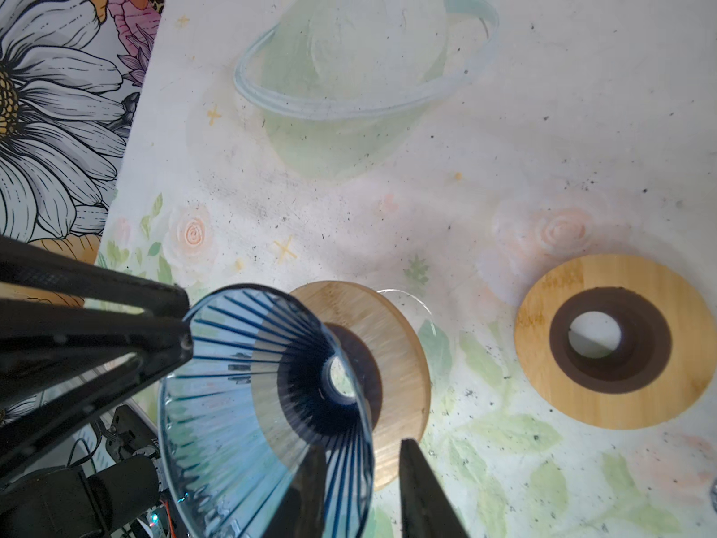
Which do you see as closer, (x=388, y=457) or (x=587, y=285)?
(x=388, y=457)

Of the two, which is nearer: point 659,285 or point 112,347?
point 112,347

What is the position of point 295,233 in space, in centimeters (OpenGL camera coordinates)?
(-6.4, 3.2, -31.1)

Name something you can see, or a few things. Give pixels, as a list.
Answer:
- dripper (261, 400)

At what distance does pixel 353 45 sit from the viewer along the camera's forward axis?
29.5cm

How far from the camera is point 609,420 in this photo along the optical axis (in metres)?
0.176

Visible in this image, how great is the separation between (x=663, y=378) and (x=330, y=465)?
0.193 meters

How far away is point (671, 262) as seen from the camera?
0.189 meters

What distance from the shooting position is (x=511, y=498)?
0.711 feet

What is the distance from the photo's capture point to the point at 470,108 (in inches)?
9.73

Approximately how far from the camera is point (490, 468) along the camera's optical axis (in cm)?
22.4

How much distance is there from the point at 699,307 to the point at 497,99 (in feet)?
0.593

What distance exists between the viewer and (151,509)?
1.032ft

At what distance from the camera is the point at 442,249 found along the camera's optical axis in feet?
0.817

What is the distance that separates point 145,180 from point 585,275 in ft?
1.640

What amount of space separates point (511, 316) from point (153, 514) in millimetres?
411

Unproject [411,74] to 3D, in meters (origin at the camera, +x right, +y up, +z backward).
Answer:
(0.046, 0.158, -0.270)
